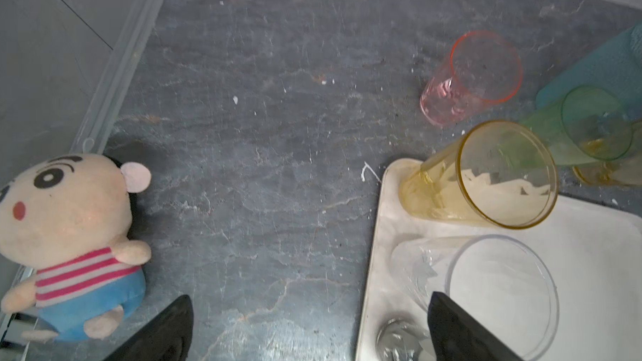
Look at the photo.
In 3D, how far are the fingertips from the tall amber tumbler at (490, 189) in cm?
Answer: 23.0 centimeters.
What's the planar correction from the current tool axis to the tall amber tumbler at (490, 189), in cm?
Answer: Right 17.8 centimeters; down 2.9 centimeters.
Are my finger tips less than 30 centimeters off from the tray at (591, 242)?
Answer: Nope.
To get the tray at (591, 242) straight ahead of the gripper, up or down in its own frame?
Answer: Down.
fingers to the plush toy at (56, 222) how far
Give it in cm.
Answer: 25.9 centimeters.
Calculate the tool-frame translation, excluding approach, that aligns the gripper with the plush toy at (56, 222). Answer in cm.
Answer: Left 23.0 centimeters; down 4.2 centimeters.
